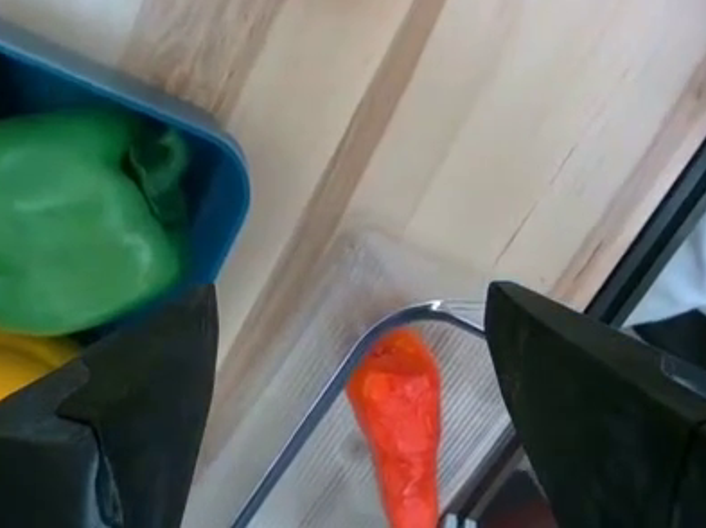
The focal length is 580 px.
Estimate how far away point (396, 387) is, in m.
0.247
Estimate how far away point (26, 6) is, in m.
0.212
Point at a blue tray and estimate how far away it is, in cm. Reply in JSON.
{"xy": [18, 52], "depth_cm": 15.8}
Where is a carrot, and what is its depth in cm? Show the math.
Pixel: (394, 383)
Edges: (361, 429), (439, 429)
Size in pixels = 439 - 361 = 78 px
Real size ~ 3.5 cm
Depth = focal length * real size / size in pixels = 580 * 3.5 / 78 = 26.0 cm
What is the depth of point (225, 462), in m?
0.292
